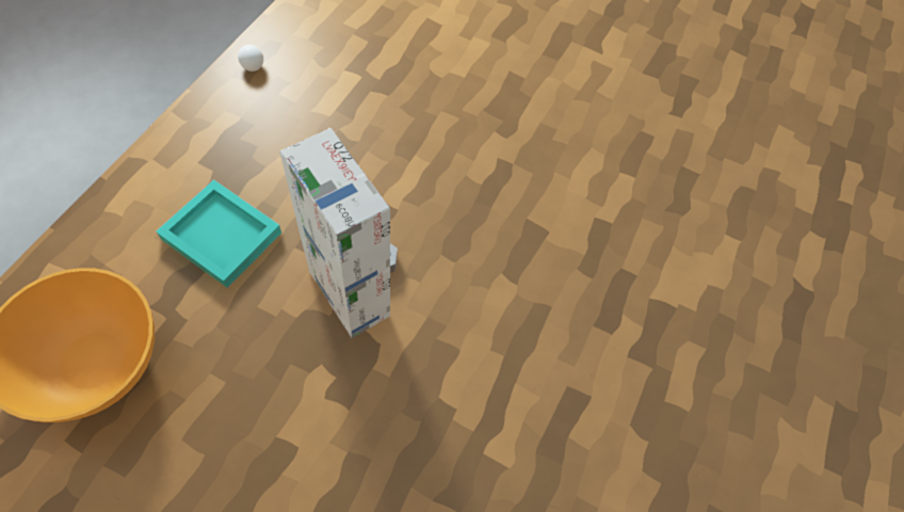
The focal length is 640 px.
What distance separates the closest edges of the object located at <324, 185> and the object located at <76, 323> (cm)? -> Approximately 14 cm.
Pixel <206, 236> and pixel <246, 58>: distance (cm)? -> Approximately 23 cm.
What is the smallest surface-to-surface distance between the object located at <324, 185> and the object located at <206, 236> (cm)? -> Approximately 5 cm.
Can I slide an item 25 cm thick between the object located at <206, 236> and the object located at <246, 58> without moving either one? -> No.
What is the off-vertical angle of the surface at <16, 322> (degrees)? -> Approximately 21°.
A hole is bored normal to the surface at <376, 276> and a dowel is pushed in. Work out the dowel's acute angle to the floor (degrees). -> Approximately 0°.
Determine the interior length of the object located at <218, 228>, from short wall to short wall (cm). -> Approximately 7 cm.
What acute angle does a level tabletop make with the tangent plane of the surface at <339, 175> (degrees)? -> Approximately 0°.
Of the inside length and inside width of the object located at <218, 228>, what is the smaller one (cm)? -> Approximately 6 cm.
